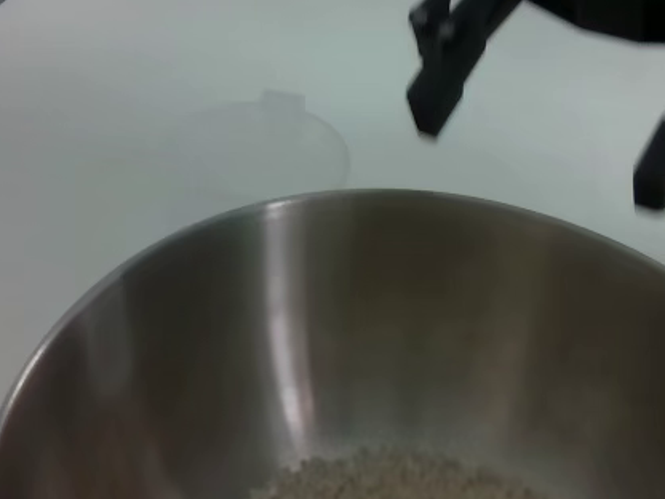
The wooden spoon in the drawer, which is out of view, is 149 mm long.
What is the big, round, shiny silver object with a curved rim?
A metal bowl
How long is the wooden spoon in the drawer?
The wooden spoon in the drawer is 149 mm long.
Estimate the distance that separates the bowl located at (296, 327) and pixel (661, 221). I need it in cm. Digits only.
21
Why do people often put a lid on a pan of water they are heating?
A lid keeps the heat in, so the water boils sooner.
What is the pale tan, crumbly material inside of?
It is inside the metal container.
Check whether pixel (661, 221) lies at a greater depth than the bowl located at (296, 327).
Yes.
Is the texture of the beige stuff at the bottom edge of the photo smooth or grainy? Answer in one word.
Grainy
